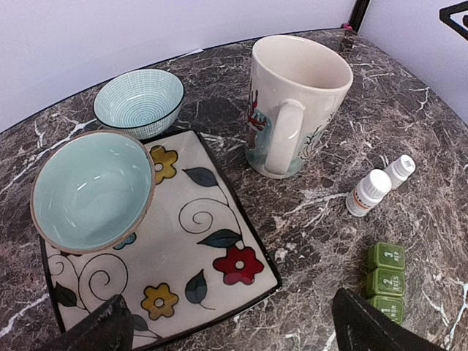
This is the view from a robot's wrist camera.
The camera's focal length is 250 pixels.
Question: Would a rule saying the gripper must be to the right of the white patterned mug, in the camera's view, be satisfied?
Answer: no

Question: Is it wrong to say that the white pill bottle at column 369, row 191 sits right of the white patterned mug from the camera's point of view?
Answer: no

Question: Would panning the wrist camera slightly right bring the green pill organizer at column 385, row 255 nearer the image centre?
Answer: yes

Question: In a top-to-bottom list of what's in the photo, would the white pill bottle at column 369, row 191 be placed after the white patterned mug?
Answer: yes

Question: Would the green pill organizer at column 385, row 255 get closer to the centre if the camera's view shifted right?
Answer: yes

